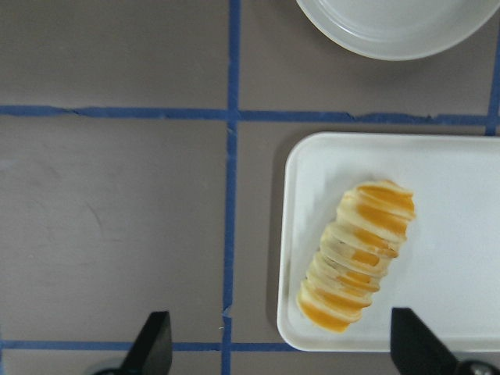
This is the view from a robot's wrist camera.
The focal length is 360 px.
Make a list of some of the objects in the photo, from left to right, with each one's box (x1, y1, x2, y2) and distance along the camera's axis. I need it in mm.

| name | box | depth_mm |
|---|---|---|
| white plate | [277, 133, 500, 352] | 362 |
| bread roll | [296, 180, 416, 333] | 313 |
| white plate | [297, 0, 500, 60] | 310 |

